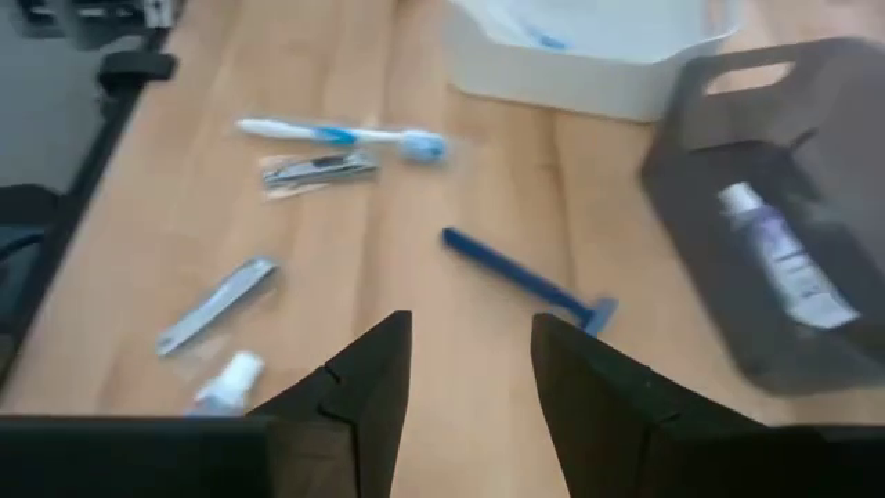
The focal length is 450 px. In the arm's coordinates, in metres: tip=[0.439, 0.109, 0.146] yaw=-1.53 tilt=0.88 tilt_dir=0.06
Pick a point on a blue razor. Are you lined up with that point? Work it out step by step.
Blue razor: pixel (530, 282)
Going straight down, the gripper lands at: (461, 426)
Offset right in the picture ≈ 0.042 m
Offset up in the picture ≈ 0.080 m
Picture right, in the arm's axes = (cos(yaw), sin(yaw)) = (cos(-1.53), sin(-1.53)) = (0.041, -0.999)
Picture up, in the arm's axes = (-sin(yaw), cos(yaw)) = (0.999, 0.041)
Move = offset right · picture right + offset up · picture up = 0.042 · (0.041, -0.999) + 0.080 · (0.999, 0.041) = (0.082, -0.039) m
Goal = tip + move = (0.439, 0.109) + (0.082, -0.039) = (0.521, 0.070) m
Length of the move = √(0.082² + (-0.039)²) = 0.091 m
Lined up (within 0.02 m)? 0.091 ≥ 0.02, so no
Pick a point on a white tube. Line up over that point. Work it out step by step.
White tube: pixel (777, 259)
Going straight down, the gripper lands at: (461, 426)
Offset right in the picture ≈ 0.194 m
Offset up in the picture ≈ 0.094 m
Picture right, in the arm's axes = (cos(yaw), sin(yaw)) = (cos(-1.53), sin(-1.53)) = (0.041, -0.999)
Picture up, in the arm's axes = (-sin(yaw), cos(yaw)) = (0.999, 0.041)
Move = offset right · picture right + offset up · picture up = 0.194 · (0.041, -0.999) + 0.094 · (0.999, 0.041) = (0.102, -0.190) m
Goal = tip + move = (0.439, 0.109) + (0.102, -0.190) = (0.541, -0.081) m
Length of the move = √(0.102² + (-0.190)²) = 0.216 m
Lined up to begin with (within 0.02 m)? 0.216 ≥ 0.02, so no
